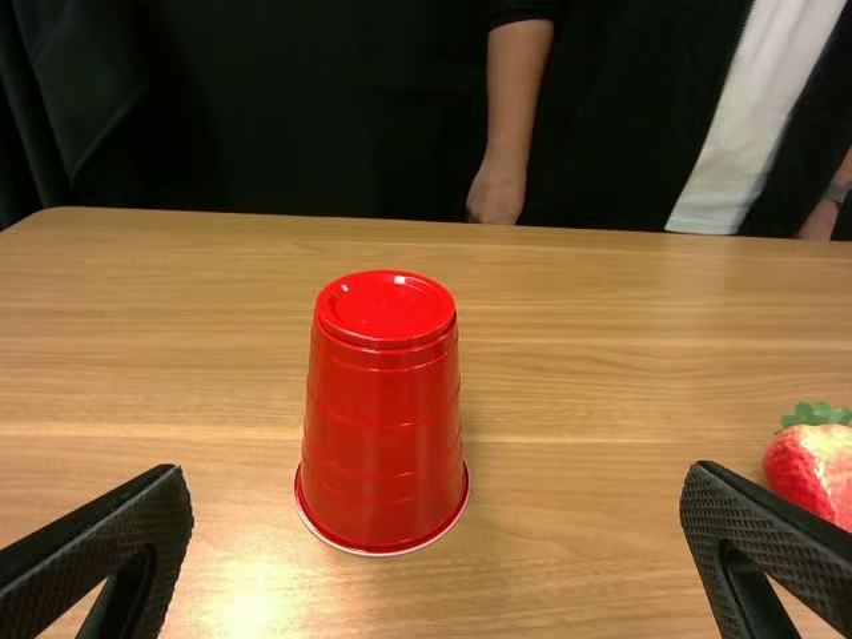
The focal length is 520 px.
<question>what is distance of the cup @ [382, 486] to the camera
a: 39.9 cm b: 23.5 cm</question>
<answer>b</answer>
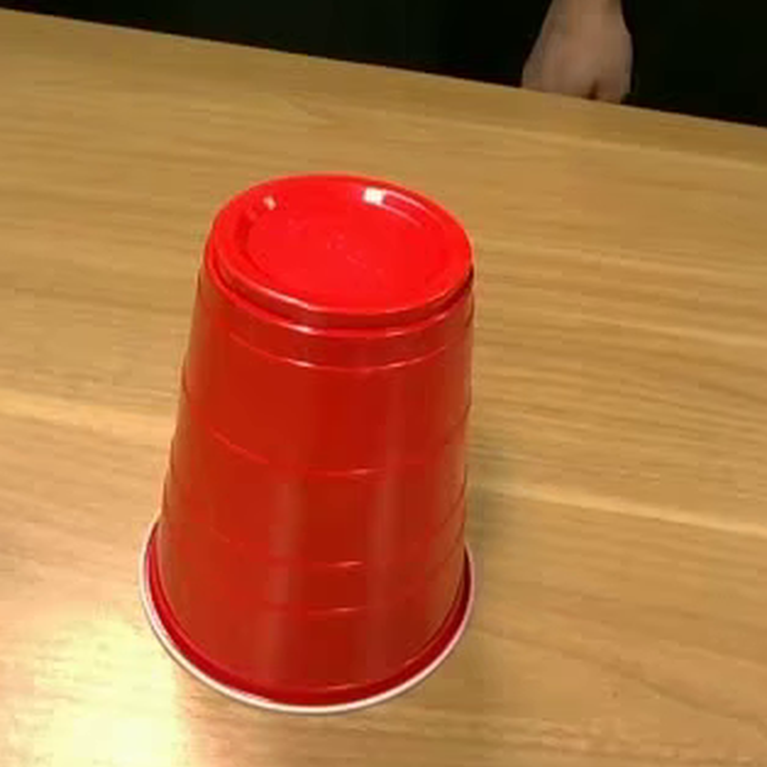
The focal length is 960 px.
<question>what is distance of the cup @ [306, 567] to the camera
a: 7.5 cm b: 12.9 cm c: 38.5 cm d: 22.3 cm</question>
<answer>d</answer>
